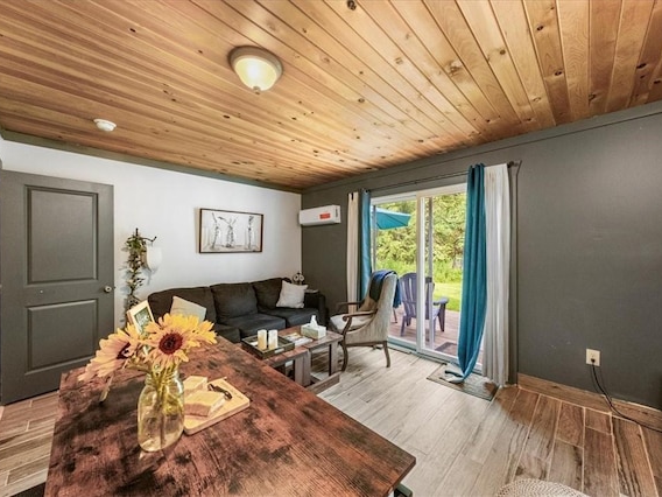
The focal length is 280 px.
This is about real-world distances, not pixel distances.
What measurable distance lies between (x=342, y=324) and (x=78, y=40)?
2.84 m

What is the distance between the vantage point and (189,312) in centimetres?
306

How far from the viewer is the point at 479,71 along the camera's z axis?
5.29ft

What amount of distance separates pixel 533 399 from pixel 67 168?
4.80 metres

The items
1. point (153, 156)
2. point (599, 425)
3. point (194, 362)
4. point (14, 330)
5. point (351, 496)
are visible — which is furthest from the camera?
point (153, 156)

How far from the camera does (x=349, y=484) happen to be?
2.30 ft

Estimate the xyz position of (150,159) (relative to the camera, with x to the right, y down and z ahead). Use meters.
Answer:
(-2.05, -1.02, 3.31)

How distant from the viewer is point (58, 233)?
2.67m

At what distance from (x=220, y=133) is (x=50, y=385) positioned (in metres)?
2.72

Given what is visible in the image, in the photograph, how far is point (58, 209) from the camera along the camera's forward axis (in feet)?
8.76

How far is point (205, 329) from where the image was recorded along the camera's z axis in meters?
0.95

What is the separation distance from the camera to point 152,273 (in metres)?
3.39

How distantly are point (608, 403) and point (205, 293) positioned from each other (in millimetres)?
3998

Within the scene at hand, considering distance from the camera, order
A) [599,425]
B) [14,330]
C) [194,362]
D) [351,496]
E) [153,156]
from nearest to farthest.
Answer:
[351,496] < [194,362] < [599,425] < [14,330] < [153,156]

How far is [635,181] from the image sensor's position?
2020 mm

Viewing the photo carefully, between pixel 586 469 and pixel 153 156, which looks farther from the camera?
pixel 153 156

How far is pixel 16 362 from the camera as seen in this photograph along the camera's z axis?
2476 mm

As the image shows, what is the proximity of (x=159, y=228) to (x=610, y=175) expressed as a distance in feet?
14.5

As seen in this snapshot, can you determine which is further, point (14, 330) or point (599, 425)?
point (14, 330)

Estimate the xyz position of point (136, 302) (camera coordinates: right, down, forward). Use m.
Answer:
(-2.13, 0.59, 3.18)

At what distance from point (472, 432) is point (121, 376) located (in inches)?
86.8

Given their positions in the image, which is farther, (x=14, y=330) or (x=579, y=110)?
(x=14, y=330)

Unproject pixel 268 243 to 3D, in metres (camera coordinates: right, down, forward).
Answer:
(-0.97, -0.09, 4.49)
